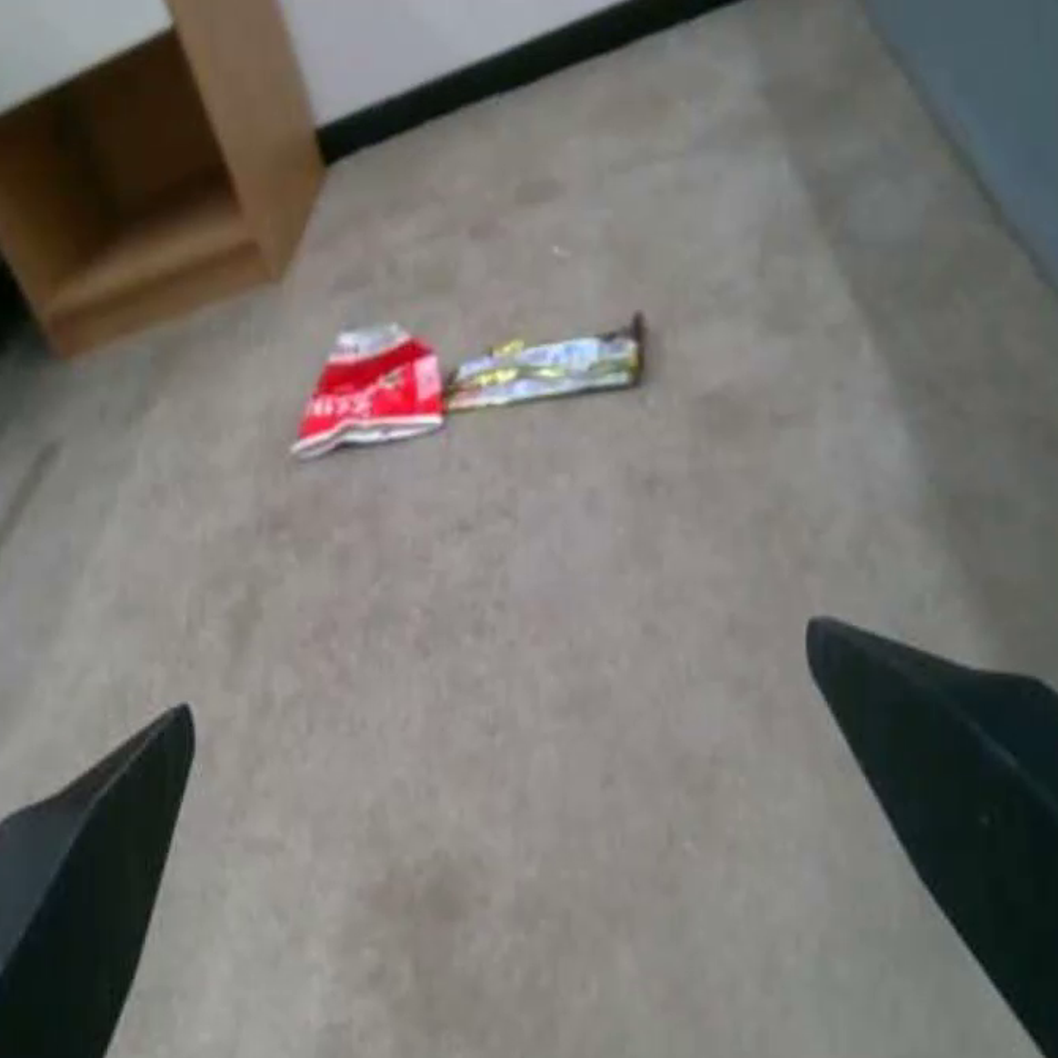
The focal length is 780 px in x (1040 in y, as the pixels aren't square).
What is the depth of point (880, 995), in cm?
35.4
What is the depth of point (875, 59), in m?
0.883
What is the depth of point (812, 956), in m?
0.373
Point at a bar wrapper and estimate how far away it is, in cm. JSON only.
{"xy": [513, 375], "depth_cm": 74.2}
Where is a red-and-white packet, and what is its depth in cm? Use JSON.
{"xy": [378, 393], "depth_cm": 77.5}
